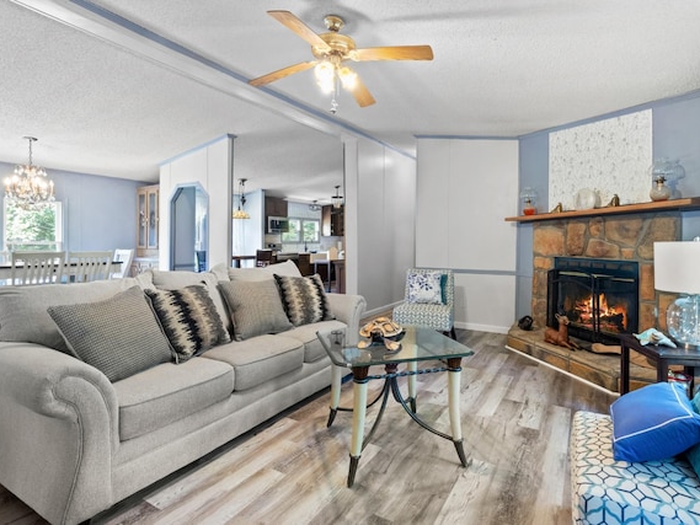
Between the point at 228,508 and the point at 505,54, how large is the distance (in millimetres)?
3340

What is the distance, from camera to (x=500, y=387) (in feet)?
10.1

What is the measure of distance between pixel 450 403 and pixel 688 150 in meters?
3.45

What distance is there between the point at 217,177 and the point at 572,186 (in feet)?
14.2

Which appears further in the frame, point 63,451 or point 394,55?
point 394,55

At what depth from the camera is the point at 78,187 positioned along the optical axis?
23.6ft

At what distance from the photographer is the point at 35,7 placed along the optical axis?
7.82 ft

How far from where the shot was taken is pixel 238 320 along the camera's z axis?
2.66 metres

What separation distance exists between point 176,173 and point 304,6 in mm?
4399

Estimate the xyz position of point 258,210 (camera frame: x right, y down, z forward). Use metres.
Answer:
(-1.97, -1.12, 8.60)

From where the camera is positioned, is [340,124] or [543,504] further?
[340,124]

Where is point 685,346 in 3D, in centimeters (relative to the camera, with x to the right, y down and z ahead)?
(207, 52, 237)

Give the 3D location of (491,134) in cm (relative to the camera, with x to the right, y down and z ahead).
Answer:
(181, -164, 498)

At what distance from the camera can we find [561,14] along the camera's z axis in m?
2.40

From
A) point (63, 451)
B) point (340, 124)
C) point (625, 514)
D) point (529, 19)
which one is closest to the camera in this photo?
point (625, 514)

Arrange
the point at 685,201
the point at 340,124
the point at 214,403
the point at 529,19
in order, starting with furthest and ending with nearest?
the point at 340,124, the point at 685,201, the point at 529,19, the point at 214,403

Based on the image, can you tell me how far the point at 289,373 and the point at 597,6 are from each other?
2943mm

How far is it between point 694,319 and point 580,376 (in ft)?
3.69

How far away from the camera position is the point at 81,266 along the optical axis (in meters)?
3.94

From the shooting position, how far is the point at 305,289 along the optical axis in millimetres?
3202

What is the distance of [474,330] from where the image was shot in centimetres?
523

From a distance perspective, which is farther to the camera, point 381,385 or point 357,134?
point 357,134

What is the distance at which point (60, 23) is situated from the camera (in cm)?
257
